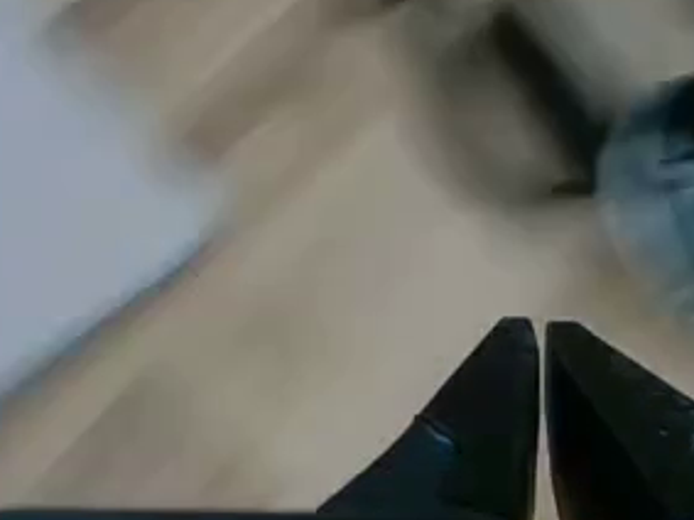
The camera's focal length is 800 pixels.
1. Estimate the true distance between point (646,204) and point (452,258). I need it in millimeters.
70mm.
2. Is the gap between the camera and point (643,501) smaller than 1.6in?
No.
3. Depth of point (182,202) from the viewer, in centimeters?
21.7cm.
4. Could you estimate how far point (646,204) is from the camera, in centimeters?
24.5cm.
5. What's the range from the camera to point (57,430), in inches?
7.5in.
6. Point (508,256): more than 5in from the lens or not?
Yes.
